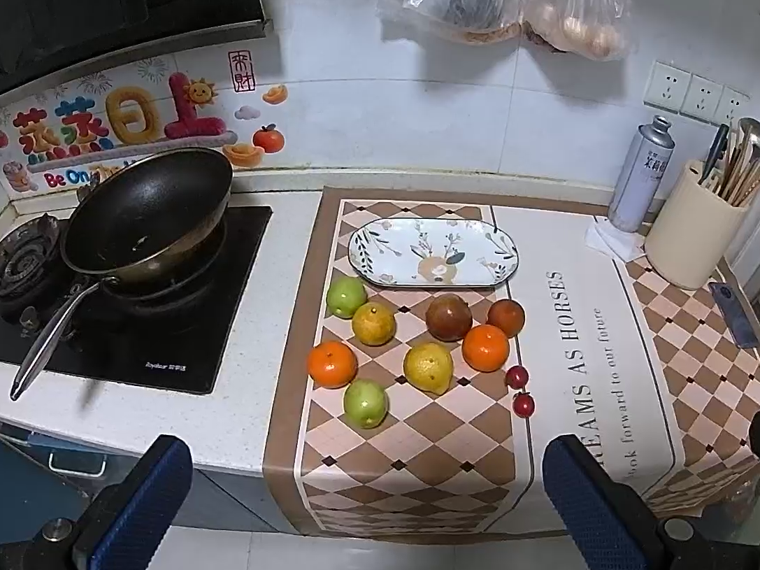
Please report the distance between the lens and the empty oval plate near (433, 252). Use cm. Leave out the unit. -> 71.0
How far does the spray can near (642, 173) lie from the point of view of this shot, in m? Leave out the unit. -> 0.649
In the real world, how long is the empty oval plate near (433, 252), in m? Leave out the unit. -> 0.284
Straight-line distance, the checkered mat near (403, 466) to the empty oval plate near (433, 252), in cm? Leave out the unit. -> 36.6
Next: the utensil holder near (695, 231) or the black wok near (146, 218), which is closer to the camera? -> utensil holder
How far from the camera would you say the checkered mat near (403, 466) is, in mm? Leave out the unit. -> 492
